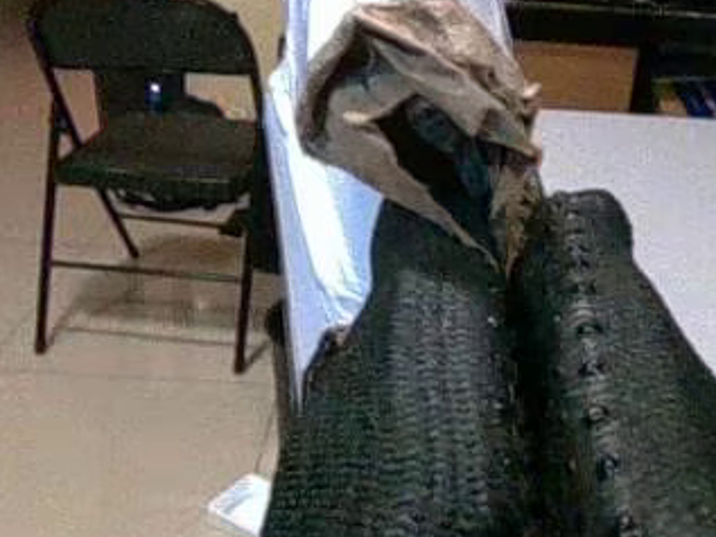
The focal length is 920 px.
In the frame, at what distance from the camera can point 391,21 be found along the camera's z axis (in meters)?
0.085

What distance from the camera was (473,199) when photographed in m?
0.081

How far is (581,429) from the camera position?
6.6 centimetres

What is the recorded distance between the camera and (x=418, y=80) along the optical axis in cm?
8.1

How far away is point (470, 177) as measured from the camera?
80 millimetres
